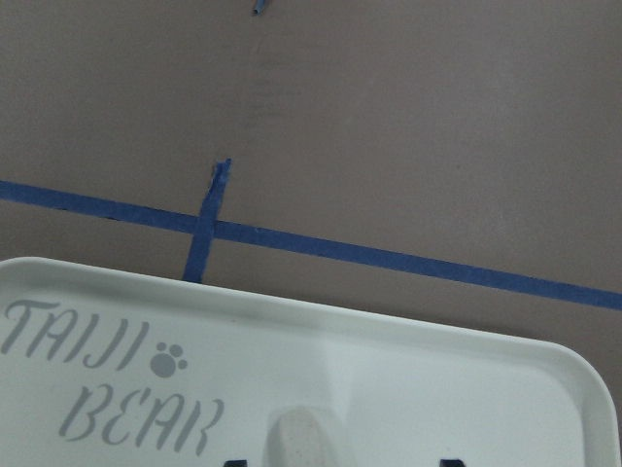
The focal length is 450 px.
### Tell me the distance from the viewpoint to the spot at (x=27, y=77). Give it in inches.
around 9.9 inches

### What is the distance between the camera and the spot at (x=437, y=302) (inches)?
around 9.3 inches

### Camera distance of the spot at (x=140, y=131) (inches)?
around 9.8 inches

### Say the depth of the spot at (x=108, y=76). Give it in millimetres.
around 257 millimetres

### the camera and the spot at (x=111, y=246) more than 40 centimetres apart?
nope

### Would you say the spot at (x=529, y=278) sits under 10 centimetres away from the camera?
nope

